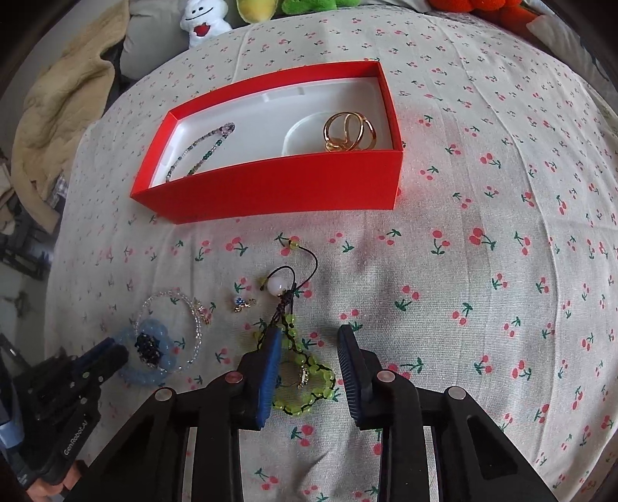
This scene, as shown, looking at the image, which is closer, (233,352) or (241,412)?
(241,412)

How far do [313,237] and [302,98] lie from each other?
10.3 cm

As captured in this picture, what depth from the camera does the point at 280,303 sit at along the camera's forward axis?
0.135 meters

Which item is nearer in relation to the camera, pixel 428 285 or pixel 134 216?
pixel 428 285

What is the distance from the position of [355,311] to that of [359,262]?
0.027 metres

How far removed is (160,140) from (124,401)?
8.81 inches

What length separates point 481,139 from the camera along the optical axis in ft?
0.437

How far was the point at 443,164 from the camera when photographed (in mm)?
139

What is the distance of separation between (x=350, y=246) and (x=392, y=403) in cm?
9.2

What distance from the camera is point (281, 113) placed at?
0.139m

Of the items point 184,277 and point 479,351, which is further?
point 184,277

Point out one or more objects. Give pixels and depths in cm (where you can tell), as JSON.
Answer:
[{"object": "small earring", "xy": [241, 304], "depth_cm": 14.1}, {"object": "beige blanket", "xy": [65, 112]}, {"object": "green bead bracelet", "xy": [304, 390]}, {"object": "dark bead bracelet", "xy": [201, 153]}, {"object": "red box", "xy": [278, 185], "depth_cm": 12.3}]

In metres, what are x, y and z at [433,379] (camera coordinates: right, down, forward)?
(0.064, 0.056, 0.103)

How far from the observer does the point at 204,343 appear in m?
0.143

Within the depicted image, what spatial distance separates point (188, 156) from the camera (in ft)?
0.488

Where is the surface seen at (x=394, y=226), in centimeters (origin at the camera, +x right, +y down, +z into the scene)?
(5.1, -2.8, 13.7)

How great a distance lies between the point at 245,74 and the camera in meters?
0.220

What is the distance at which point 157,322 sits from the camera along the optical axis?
15.4cm
